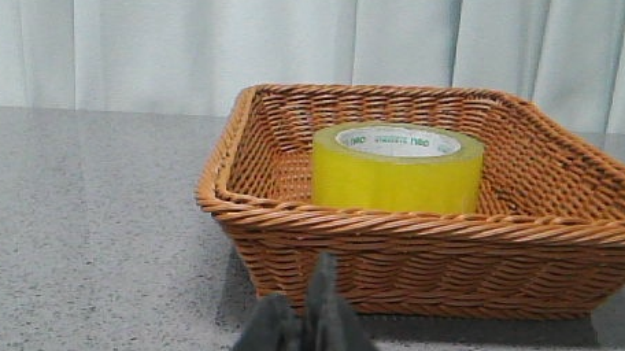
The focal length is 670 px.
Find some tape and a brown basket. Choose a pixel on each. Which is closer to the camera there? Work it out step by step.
Tape: at (380, 166), depth: about 39.3 cm
Brown basket: at (569, 225), depth: about 30.1 cm
Depths: 30.1 < 39.3
Closer: brown basket
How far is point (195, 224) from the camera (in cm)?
46.0
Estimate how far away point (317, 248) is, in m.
0.305
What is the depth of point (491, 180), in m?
0.536
